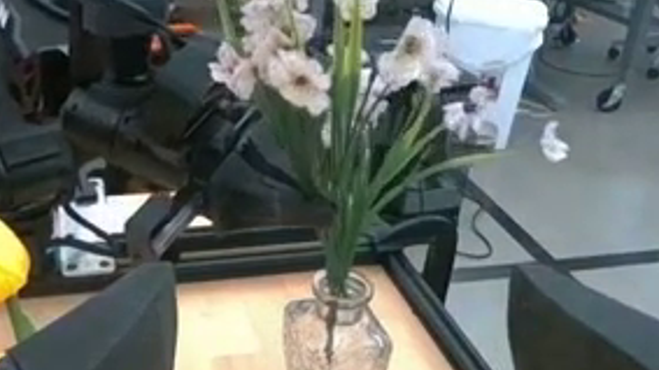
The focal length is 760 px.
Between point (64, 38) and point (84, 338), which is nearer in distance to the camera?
point (84, 338)

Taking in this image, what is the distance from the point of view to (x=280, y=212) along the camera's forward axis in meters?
0.481

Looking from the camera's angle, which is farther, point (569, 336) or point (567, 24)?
point (567, 24)

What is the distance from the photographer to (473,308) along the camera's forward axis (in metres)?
2.223

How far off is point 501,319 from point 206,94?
1.867 metres

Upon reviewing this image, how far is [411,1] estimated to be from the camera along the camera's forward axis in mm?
3610

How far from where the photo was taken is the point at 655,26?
12.788 feet

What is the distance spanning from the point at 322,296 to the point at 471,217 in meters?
2.217

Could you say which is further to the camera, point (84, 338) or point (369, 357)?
point (369, 357)

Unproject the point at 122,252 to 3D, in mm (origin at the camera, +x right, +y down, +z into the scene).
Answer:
(-209, 68, 745)

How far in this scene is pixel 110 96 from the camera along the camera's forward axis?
1.625 feet

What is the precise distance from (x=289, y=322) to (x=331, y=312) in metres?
0.044

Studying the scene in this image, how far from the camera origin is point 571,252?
8.445 feet

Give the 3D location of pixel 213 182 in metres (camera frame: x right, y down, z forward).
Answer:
(-0.073, -0.002, 0.465)

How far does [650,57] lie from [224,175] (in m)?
4.469

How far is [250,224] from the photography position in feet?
1.624

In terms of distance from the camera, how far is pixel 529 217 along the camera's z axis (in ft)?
9.042

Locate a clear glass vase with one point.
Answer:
[338,350]
